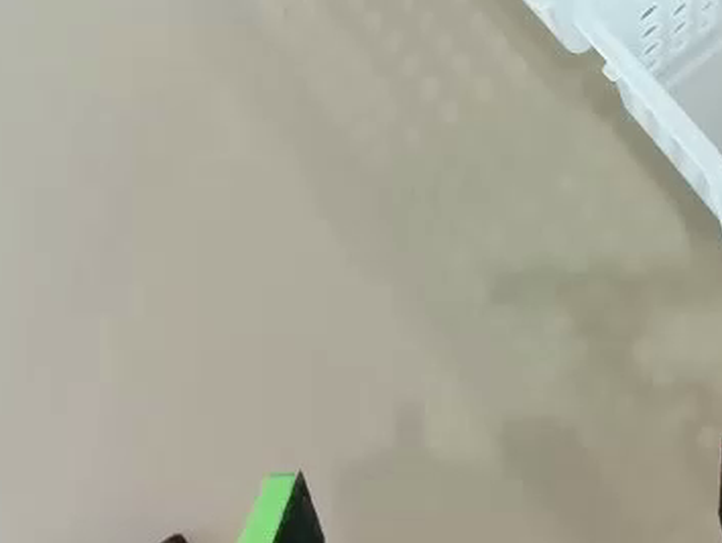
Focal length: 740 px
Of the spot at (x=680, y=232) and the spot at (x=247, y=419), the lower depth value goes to the spot at (x=680, y=232).
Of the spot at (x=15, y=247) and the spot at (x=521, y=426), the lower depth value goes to the spot at (x=521, y=426).
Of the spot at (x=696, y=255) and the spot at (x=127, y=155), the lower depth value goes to the spot at (x=696, y=255).
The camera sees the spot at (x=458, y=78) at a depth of 26 cm.
